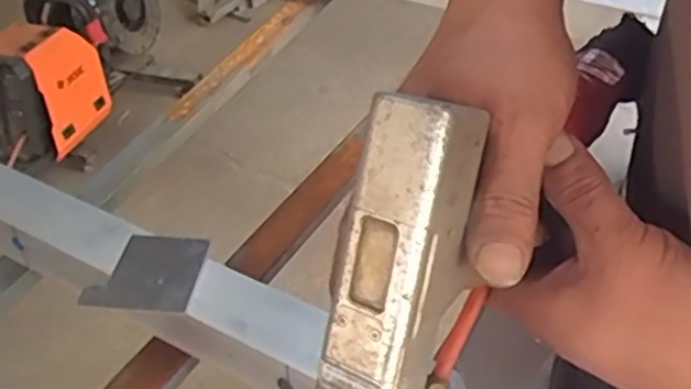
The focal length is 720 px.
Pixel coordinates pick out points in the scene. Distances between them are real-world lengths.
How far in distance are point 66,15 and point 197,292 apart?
1.782 m

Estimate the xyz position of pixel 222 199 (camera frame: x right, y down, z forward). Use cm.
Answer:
(-35.4, 1.4, 209.0)

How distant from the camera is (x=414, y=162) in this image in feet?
0.813

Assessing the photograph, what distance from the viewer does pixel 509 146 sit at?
272 millimetres

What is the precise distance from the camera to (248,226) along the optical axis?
2.112 m

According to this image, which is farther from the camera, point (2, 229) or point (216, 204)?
point (216, 204)

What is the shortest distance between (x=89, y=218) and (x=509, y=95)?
41.1 centimetres

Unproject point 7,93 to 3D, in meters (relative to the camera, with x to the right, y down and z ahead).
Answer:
(-0.875, -0.260, 1.873)

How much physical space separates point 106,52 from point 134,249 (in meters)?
1.782

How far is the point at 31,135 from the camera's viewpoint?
195.4 cm

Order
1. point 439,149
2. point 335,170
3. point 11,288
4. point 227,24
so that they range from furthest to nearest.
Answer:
point 227,24, point 335,170, point 11,288, point 439,149

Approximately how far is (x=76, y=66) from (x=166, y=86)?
22.26 inches

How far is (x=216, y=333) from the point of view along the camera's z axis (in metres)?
0.503

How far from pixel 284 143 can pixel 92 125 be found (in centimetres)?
58.4

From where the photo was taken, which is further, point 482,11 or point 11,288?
point 11,288

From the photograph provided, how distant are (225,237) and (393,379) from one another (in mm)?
1825

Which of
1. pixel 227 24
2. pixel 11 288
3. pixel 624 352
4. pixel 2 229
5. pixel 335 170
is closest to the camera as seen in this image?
pixel 624 352

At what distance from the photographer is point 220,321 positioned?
493 millimetres

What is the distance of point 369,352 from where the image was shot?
26.2 centimetres

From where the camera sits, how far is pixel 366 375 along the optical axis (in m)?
0.263

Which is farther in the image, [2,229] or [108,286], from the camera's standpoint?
[2,229]

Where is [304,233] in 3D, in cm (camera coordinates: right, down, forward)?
(-4.1, 3.8, 71.1)

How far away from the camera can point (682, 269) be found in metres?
0.279
